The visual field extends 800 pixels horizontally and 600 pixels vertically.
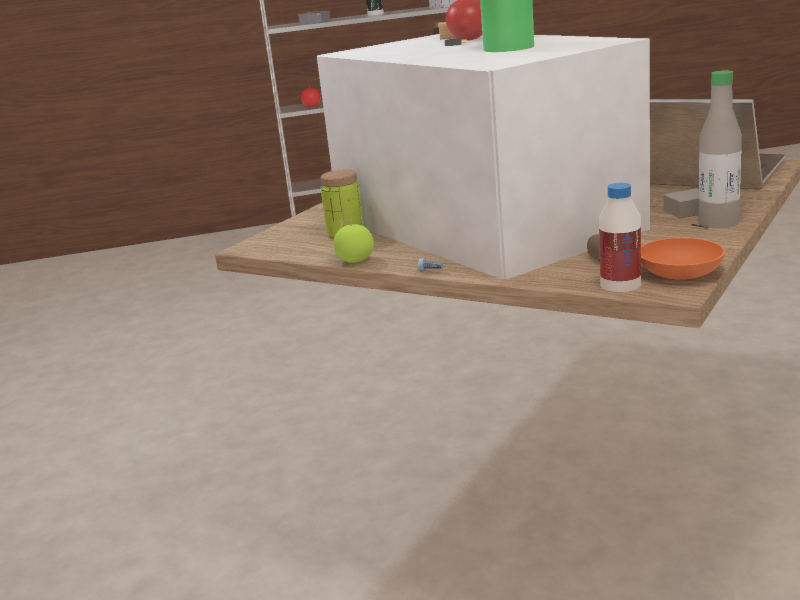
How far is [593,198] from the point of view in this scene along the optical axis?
1.360m

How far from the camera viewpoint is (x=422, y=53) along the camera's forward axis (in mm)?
1457

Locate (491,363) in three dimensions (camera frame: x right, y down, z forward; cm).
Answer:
(24.9, 17.3, 251.7)

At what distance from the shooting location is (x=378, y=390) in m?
2.436

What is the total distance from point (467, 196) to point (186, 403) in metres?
1.405

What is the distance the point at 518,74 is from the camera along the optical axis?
1225 mm

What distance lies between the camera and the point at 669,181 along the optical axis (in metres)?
1.659

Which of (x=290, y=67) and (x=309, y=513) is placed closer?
(x=309, y=513)

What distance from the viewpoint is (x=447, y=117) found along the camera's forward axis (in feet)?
4.288

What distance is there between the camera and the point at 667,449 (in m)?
2.028

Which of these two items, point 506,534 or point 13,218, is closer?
point 506,534

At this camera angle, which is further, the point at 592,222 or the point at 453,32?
the point at 453,32

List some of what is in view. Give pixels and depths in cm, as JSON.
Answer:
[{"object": "jar", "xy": [341, 200], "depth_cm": 153.1}]

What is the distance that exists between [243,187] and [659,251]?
9.446ft

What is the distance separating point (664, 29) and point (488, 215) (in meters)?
3.158

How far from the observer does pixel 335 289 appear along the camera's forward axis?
3.182m

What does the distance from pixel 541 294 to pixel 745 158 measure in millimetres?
529

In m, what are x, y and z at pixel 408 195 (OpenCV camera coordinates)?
(0.013, -0.164, 1.454)
